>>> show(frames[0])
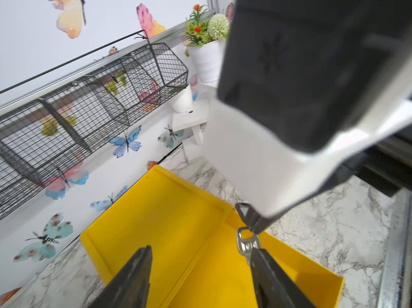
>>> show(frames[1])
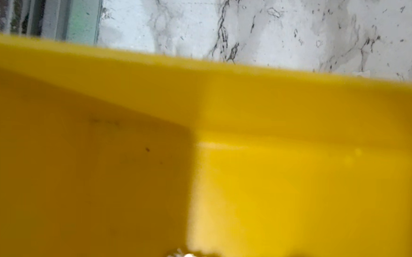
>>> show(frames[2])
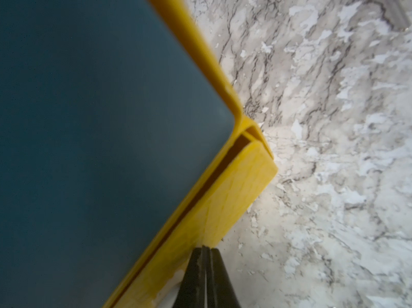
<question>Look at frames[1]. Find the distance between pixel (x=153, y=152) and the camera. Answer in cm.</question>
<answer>11.4 cm</answer>
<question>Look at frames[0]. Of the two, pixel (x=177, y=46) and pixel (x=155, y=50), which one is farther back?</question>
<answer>pixel (x=177, y=46)</answer>
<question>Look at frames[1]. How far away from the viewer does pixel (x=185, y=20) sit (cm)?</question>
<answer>27.5 cm</answer>
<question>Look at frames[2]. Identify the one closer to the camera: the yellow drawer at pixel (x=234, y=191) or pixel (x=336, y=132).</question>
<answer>the yellow drawer at pixel (x=234, y=191)</answer>
